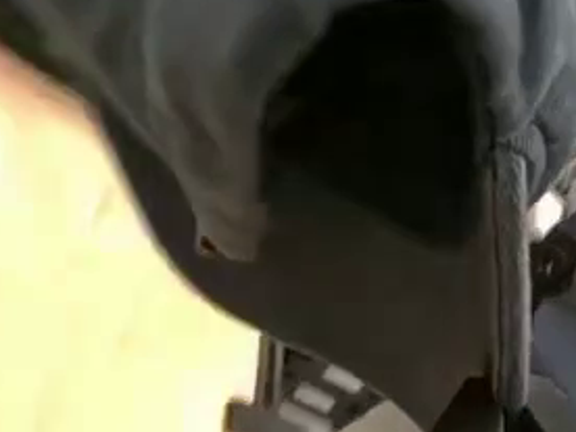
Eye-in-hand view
Q1. depth from camera for the blue hat at (501, 372)
Answer in meters.
A1. About 0.092 m

Q2. am i right that the point at (99, 259) is further from camera than the point at (501, 207)
A2. Yep

Q3. 0.04 m — is the point at (205, 26) closer than that to the camera?
A3. Nope

Q4. The blue hat at (501, 372) to the point at (36, 176), how far, in meters?
A4. About 0.399 m

Q5. How far is the point at (560, 17) from where the picture was taken, in meters?
A5. About 0.095 m

Q6. What's the distance to the point at (36, 176) from the camera position, in meters?
A6. About 0.448 m

